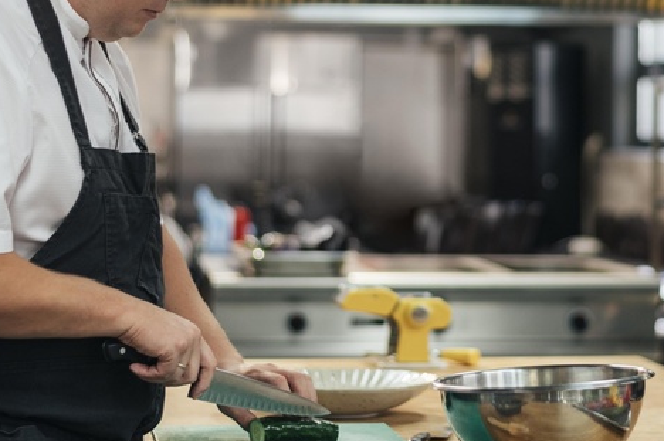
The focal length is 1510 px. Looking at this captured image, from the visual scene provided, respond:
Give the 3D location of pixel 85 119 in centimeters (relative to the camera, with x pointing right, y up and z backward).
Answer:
(-35, 14, -214)

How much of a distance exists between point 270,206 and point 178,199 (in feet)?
2.91

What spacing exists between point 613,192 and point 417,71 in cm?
252

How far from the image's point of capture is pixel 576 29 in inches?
517

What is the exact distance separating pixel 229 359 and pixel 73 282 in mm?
573

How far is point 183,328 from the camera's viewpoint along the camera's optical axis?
2.02m

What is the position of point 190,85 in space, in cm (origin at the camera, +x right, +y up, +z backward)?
(-122, 117, -1308)

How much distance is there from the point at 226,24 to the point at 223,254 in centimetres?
659

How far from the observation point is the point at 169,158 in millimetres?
12754

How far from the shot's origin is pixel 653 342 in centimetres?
548

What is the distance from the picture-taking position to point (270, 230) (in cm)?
972

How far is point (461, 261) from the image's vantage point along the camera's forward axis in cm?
609

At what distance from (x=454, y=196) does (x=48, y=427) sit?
454 inches

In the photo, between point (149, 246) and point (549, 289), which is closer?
point (149, 246)

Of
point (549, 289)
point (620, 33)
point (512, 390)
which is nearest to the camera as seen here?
point (512, 390)

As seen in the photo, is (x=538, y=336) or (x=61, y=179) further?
(x=538, y=336)

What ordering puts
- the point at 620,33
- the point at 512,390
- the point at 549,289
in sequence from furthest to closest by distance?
the point at 620,33
the point at 549,289
the point at 512,390

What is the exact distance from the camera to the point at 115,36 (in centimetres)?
226

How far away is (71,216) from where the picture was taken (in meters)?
2.07

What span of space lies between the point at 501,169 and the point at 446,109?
2.60 feet

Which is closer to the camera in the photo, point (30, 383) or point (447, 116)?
point (30, 383)

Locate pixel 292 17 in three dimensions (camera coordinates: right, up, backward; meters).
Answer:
(-0.15, 0.77, -5.74)

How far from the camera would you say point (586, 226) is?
12965 mm
